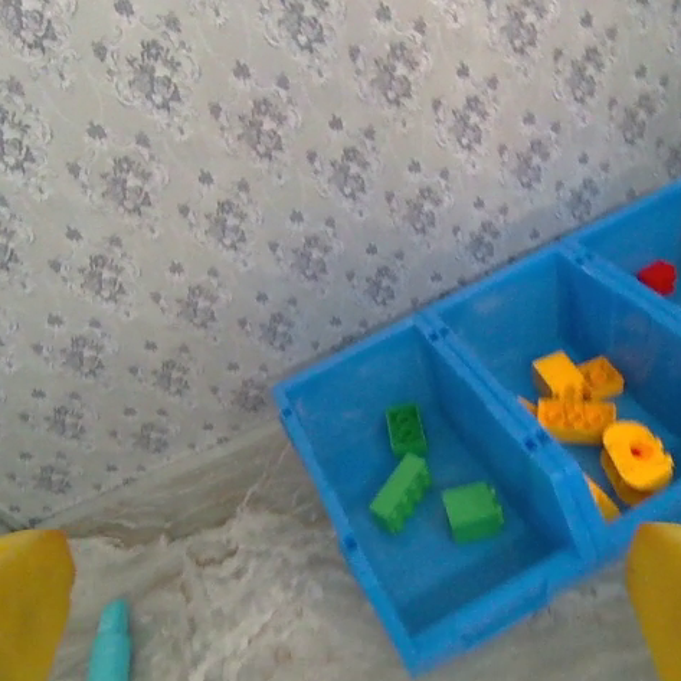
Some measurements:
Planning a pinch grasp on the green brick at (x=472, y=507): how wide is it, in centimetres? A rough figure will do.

~4 centimetres

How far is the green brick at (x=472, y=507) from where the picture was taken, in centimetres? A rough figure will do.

~45 centimetres

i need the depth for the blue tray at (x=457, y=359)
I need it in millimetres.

~466 millimetres

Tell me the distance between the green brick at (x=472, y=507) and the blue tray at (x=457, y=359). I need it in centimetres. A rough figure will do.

~12 centimetres

